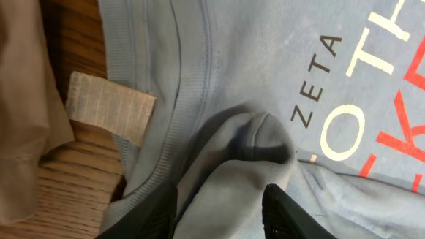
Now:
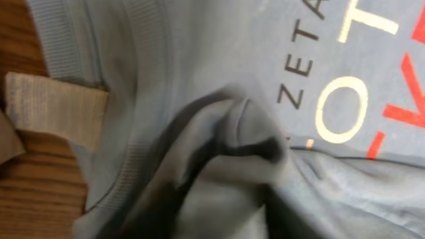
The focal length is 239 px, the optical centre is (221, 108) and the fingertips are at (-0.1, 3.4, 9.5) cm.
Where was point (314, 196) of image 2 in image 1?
[315, 204]
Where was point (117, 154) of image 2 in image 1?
[156, 150]
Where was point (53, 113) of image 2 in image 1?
[104, 109]
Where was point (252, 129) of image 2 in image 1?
[268, 137]
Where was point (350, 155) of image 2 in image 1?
[346, 172]
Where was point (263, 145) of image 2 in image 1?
[275, 151]
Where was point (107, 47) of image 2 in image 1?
[159, 59]
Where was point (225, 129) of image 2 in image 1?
[246, 134]
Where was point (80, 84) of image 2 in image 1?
[133, 87]
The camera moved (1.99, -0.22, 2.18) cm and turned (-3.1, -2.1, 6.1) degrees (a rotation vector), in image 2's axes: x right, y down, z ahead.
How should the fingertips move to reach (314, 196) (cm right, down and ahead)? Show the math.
Same point in image 1: (315, 204)
Lens distortion: small
Without the rotation = (315, 204) rotated by (3.1, 2.1, -6.1) degrees = (332, 180)
Disparity in x = 332 - 314 = 18 px
Pixels from centre = 332 - 221 = 111 px
Depth = (focal length × move right - pixels from centre × move ahead) / disparity = (239 × 1.99 - 111 × 2.18) / 18 = (475.61 - 241.98) / 18 = 233.63 / 18 = 13.0 cm
Right of the camera = (x - centre x) × depth / focal length = (314 - 221) × 13.0 / 239 = 5.1 cm
Down from the camera = (y - centre y) × depth / focal length = (196 - 108) × 13.0 / 239 = 4.8 cm
Offset = (right, down, depth) - fingertips = (5.1, 4.8, 13.0) - (-0.1, 3.4, 9.5) = (5.2, 1.4, 3.5) cm
Between the fingers? no
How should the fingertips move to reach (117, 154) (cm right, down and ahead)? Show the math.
Same point in image 1: (156, 150)
Lens distortion: small
Without the rotation = (156, 150) rotated by (3.1, 2.1, -6.1) degrees = (170, 143)
Disparity in x = 170 - 117 = 53 px
Pixels from centre = 170 - 221 = -51 px
Depth = (focal length × move right - pixels from centre × move ahead) / disparity = (239 × 1.99 - (-51) × 2.18) / 53 = (475.61 - (-111.18)) / 53 = 586.79 / 53 = 11.1 cm
Right of the camera = (x - centre x) × depth / focal length = (117 - 221) × 11.1 / 239 = -4.8 cm
Down from the camera = (y - centre y) × depth / focal length = (154 - 108) × 11.1 / 239 = 2.1 cm
Offset = (right, down, depth) - fingertips = (-4.8, 2.1, 11.1) - (-0.1, 3.4, 9.5) = (-4.7, -1.3, 1.6) cm
Between the fingers? no
